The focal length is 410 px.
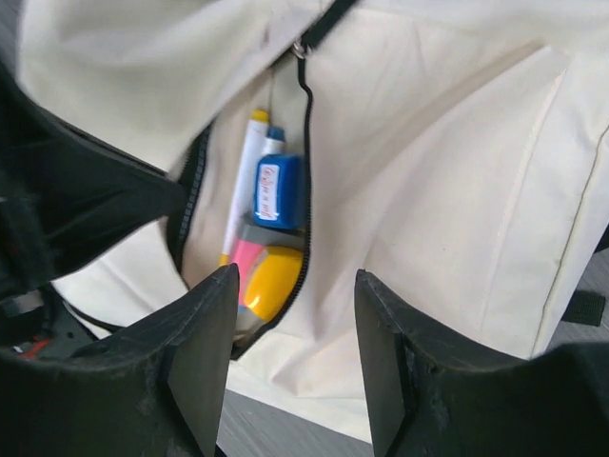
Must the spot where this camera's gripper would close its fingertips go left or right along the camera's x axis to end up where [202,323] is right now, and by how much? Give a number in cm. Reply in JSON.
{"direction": "left", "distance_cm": 2.0}

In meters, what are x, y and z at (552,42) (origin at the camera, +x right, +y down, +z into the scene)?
(0.126, -0.095, 0.208)

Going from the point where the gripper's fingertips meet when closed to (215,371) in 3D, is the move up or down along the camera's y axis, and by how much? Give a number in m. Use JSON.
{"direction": "down", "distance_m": 0.021}

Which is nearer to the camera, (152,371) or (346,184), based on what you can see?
(152,371)

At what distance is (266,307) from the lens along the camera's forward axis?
0.228 m

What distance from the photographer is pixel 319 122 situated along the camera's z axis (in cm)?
22.5

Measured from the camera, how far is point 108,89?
270 millimetres

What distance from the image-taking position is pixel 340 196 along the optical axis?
0.761ft

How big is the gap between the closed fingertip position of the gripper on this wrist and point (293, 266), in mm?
77

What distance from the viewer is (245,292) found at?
234 mm

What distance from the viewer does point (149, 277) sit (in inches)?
11.26

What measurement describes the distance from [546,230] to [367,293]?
17.7 cm

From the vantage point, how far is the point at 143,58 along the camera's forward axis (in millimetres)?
253

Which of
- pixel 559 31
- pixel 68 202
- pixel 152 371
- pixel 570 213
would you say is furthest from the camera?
pixel 570 213

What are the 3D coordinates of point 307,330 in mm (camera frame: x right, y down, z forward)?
(2, 59, 237)

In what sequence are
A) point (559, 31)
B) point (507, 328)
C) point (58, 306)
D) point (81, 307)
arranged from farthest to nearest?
point (58, 306) > point (81, 307) > point (507, 328) > point (559, 31)

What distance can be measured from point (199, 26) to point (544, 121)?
0.202 m

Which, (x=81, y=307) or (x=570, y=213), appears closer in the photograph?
(x=570, y=213)

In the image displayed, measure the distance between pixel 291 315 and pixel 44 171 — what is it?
13.9 centimetres

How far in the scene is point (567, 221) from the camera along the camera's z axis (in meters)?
0.238

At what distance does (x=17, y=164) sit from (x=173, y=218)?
9.6 centimetres

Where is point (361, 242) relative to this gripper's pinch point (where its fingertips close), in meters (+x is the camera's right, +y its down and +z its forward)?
(0.036, -0.009, 0.087)

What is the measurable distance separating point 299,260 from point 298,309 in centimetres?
2.8

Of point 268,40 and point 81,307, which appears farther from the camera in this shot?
point 81,307

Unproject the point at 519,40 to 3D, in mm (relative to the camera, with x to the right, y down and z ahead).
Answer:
(110, -97, 211)

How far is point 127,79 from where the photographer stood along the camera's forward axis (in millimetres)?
263

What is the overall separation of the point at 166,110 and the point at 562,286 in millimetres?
278
